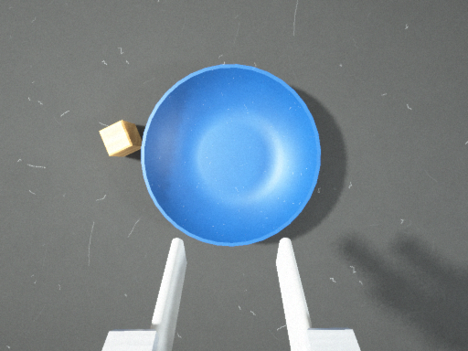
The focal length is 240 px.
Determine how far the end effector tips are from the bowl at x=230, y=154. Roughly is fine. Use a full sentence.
The bowl is located 131mm from the end effector's fingertips.
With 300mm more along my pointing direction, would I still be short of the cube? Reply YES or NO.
NO
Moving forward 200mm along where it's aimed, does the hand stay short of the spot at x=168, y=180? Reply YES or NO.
NO
